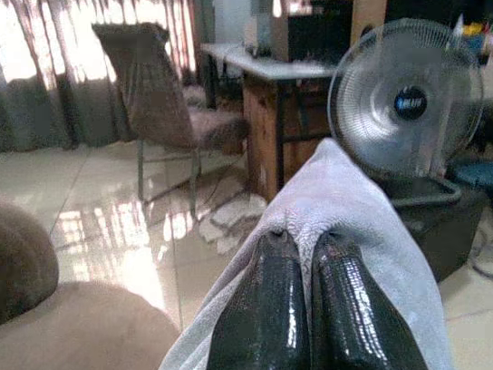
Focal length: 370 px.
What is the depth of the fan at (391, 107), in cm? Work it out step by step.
Physical span ~ 43.3 cm
Endpoints: (328, 91), (475, 129)
Span in pixels = sqrt((475 - 328)**2 + (129 - 91)**2) = 152 px
Depth = focal length * physical span / span in pixels = 370 * 43.3 / 152 = 105.4 cm
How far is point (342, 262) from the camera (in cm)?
7.5
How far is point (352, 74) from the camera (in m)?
1.045
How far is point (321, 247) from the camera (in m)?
0.083
